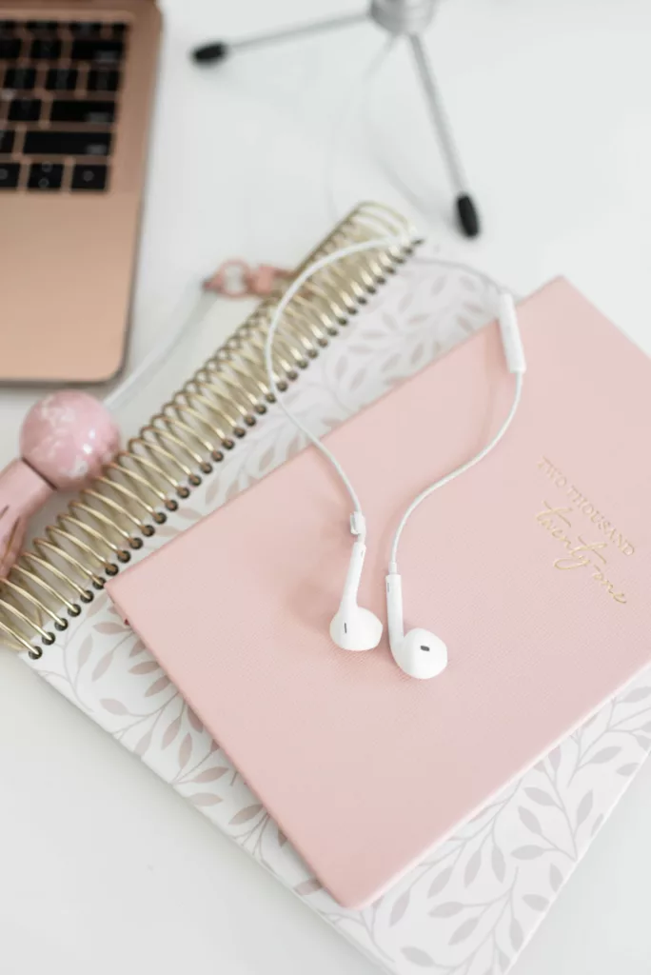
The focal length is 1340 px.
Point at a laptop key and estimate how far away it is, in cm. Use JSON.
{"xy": [68, 144], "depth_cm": 59.9}
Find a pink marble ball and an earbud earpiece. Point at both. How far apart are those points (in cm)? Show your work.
Pink marble ball: at (69, 438), depth ≈ 52.2 cm
Earbud earpiece: at (353, 614), depth ≈ 48.3 cm
Gap in the image plane ≈ 12.8 cm
Depth gap = 52.2 - 48.3 = 3.9 cm
Distance = sqrt(gap in the image plane^2 + depth gap^2) = sqrt(12.8^2 + 3.9^2) = 13.4 cm
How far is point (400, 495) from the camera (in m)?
0.515
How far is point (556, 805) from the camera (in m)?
0.489
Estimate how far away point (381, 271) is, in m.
0.579
